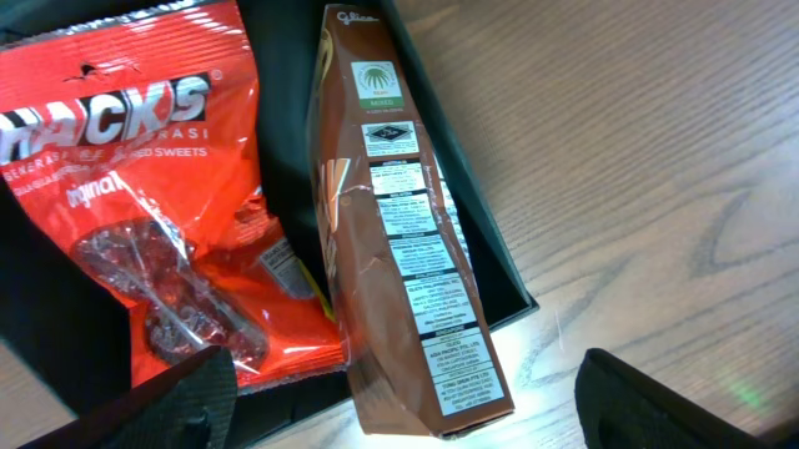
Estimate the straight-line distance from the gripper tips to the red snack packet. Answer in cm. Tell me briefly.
11.9 cm away.
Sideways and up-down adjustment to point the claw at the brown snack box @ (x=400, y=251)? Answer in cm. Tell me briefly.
It needs 0.0 cm right and 1.1 cm up.
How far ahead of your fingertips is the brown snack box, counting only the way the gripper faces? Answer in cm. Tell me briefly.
It's 3.6 cm.
